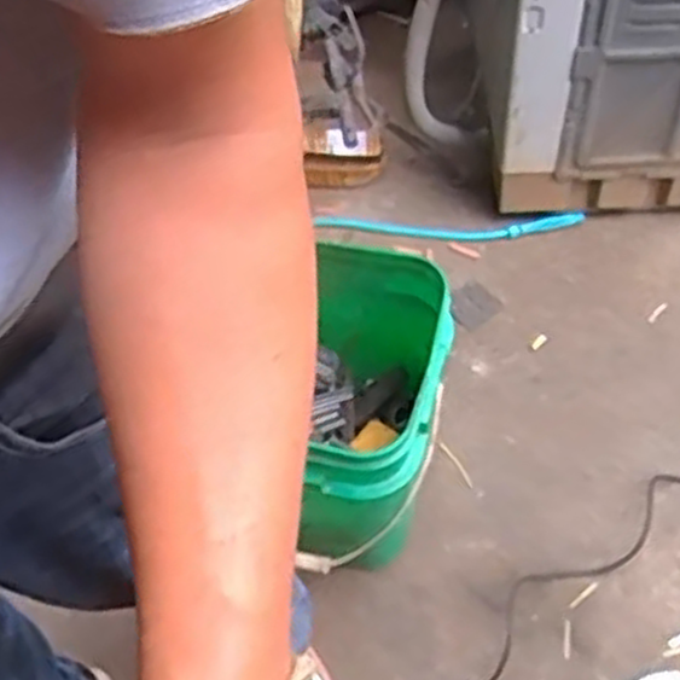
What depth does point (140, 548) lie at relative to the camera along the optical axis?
330mm

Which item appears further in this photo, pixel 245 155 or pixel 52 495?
pixel 52 495

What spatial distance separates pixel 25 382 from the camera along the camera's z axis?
47.8cm

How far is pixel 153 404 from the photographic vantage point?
1.068ft

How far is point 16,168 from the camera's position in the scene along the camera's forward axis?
0.384m

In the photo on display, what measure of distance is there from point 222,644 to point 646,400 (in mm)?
1221

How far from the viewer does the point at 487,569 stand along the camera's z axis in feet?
4.250

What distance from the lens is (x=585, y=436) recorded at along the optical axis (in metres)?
1.412

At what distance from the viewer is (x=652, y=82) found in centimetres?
138.1

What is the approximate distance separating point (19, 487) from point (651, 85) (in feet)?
3.877

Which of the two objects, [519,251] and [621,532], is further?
[519,251]

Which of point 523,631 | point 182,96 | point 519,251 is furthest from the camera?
point 519,251

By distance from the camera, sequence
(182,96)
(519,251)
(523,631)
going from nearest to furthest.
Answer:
(182,96)
(523,631)
(519,251)

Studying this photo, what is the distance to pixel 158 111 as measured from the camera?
0.320 meters

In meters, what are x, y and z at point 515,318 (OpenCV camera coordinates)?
(0.290, -0.039, 1.544)

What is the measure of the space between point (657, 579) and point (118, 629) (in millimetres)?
699

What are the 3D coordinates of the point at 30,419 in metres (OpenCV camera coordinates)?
(-0.156, 0.039, 0.485)

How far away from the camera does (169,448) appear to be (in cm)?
32.4

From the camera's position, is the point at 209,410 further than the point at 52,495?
No

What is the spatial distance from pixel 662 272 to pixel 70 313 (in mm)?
1317

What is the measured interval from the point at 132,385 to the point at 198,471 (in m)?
0.038

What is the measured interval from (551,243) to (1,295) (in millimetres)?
1344

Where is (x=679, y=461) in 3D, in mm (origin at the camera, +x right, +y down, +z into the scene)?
(493, 174, 1374)
